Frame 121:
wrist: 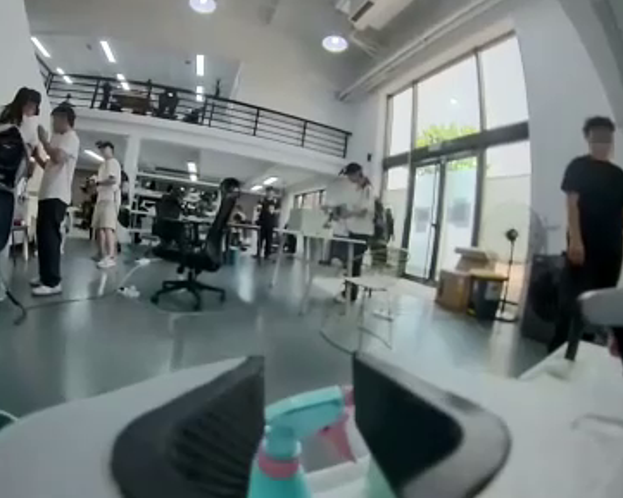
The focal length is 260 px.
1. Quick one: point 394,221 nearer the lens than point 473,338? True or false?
false
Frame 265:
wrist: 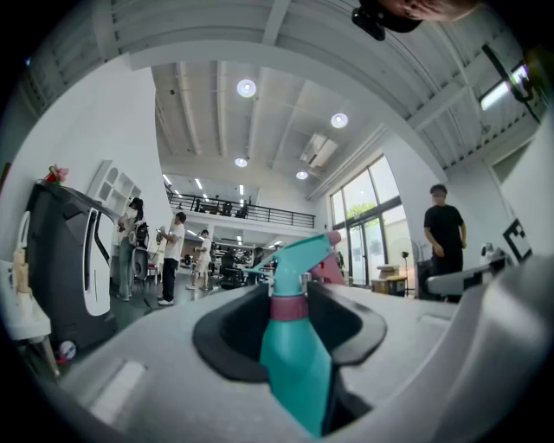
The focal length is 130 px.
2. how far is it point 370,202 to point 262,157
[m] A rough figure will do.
5.2 m
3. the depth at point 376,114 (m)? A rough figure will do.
3.2 m
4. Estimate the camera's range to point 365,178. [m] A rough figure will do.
4.4 m
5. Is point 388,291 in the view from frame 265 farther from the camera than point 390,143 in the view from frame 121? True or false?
false
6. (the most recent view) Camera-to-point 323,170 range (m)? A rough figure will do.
6.0 m
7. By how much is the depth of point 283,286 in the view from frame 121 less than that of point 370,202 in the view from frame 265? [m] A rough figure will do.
0.9 m
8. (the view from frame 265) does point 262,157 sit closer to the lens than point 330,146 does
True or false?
false
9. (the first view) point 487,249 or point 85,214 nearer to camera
point 487,249
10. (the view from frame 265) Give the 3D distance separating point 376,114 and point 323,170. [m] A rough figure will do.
3.3 m
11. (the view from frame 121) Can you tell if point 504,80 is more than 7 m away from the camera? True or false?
false
